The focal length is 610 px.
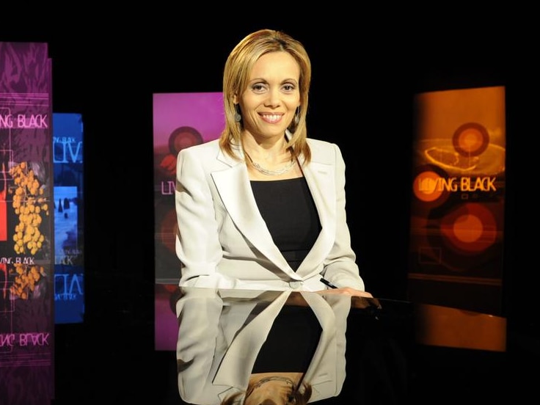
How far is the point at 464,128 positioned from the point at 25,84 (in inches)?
139

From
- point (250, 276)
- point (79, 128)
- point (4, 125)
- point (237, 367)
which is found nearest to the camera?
point (237, 367)

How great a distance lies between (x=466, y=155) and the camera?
488 centimetres

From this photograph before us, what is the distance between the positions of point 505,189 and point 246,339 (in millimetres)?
3963

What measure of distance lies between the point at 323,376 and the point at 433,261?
4.39m

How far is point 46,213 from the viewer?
4884 mm

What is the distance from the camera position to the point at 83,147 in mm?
5997

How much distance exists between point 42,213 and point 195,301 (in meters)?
3.81

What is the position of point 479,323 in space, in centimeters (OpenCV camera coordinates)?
(43, 25, 125)

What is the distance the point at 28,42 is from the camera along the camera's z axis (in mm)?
4777

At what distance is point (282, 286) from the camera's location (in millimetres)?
1762

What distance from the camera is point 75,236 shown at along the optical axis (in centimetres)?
603

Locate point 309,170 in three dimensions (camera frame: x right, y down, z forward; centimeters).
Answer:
(12, -10, 189)

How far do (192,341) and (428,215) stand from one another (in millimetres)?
4216

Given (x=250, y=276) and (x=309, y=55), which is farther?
(x=309, y=55)

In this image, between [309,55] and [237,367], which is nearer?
[237,367]

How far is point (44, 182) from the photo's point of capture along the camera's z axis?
486cm

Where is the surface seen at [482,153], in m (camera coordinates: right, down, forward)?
(1.66, -0.38, 4.75)

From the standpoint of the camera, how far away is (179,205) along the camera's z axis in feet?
5.86

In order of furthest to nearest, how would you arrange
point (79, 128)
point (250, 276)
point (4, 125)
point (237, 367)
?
1. point (79, 128)
2. point (4, 125)
3. point (250, 276)
4. point (237, 367)

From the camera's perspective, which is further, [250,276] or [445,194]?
[445,194]

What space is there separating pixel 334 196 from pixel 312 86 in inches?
128

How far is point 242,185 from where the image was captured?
178cm
